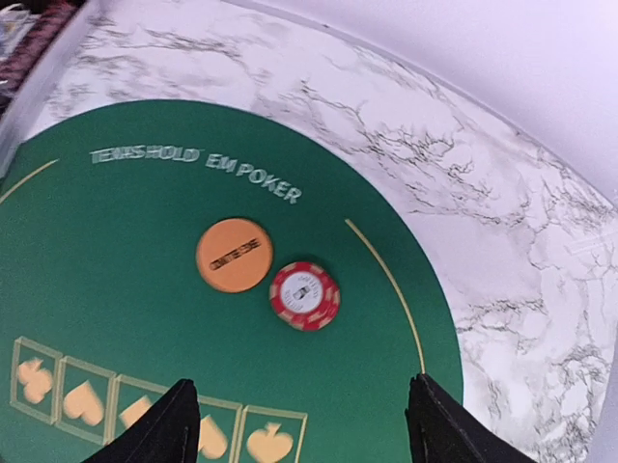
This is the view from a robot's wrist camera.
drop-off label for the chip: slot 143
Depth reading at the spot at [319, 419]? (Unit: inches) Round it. I'd say 8 inches.
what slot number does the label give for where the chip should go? the label says the chip should go to slot 143.
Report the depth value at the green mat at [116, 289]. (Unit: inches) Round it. Close to 8 inches.
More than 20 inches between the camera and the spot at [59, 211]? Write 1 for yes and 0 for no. 0
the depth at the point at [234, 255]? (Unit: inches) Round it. I'd say 9 inches.
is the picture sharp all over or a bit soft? it's a bit soft and blurry, especially toward the left side.
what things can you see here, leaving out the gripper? a poker mat, two round discs and a marble-patterned surface
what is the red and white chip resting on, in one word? mat
